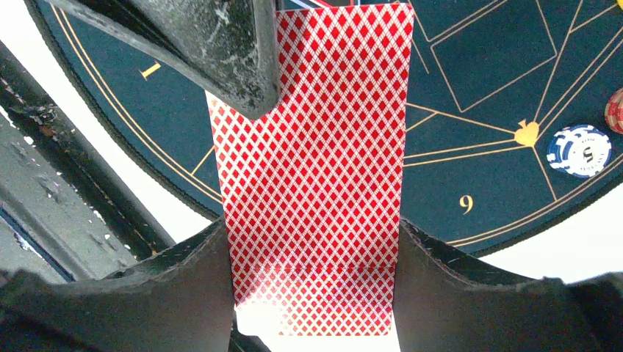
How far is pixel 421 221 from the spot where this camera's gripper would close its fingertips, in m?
0.162

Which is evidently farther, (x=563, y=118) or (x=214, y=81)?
(x=563, y=118)

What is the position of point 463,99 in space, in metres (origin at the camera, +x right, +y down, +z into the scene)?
(0.122, -0.063, 0.258)

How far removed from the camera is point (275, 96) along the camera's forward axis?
0.090 meters

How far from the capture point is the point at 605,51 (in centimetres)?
25.5

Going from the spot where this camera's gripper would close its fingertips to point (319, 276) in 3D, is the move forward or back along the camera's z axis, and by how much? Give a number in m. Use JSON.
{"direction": "back", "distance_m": 0.032}

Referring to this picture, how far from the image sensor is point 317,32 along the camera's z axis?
0.296ft

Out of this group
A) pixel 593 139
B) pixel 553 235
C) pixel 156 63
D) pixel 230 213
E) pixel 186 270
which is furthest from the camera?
pixel 553 235

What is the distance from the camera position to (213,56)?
7.8cm

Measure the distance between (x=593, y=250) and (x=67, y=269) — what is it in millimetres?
486

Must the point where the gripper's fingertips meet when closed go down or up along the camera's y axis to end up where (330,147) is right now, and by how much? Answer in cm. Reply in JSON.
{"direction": "up", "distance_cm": 2.7}

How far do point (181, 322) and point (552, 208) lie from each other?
1.122 ft

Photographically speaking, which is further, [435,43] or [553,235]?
[553,235]

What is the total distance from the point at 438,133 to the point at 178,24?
0.765 feet

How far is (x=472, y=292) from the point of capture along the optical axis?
0.033 metres

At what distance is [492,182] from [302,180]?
232 millimetres

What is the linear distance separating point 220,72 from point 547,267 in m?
0.353

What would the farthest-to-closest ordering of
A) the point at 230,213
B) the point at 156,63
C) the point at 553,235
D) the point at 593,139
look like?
the point at 553,235, the point at 593,139, the point at 156,63, the point at 230,213

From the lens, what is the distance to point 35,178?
254 millimetres

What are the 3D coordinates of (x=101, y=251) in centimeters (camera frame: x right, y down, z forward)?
(-18.4, 6.6, 27.2)

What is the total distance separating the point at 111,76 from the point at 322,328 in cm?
23.6

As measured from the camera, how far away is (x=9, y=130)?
0.802ft

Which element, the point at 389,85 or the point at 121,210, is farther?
the point at 121,210

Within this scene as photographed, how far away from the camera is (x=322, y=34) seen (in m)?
0.090

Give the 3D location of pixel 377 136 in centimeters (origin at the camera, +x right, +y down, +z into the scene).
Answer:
(2.0, -1.3, 10.2)

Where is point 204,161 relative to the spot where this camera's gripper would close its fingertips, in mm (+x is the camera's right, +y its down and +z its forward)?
(-88, -30, 108)

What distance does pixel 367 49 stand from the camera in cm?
9.2
